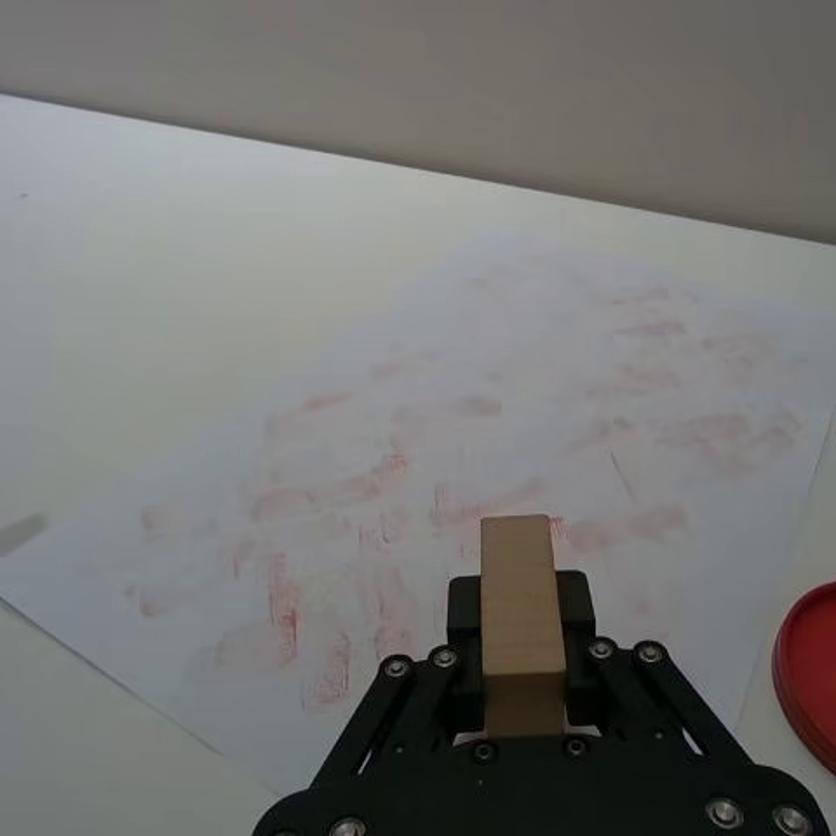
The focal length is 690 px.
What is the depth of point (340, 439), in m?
0.260
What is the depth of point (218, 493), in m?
0.236
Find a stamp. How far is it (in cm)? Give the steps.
Position in the image: (519, 613)
Edges: (481, 628), (561, 624)
Span in the image = sqrt((561 - 481)**2 + (628 - 624)**2) = 80 px
Actual span ~ 1.8 cm
Distance = focal length * actual span / span in the image = 690 * 1.8 / 80 = 15.5 cm
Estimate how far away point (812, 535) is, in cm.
23.2
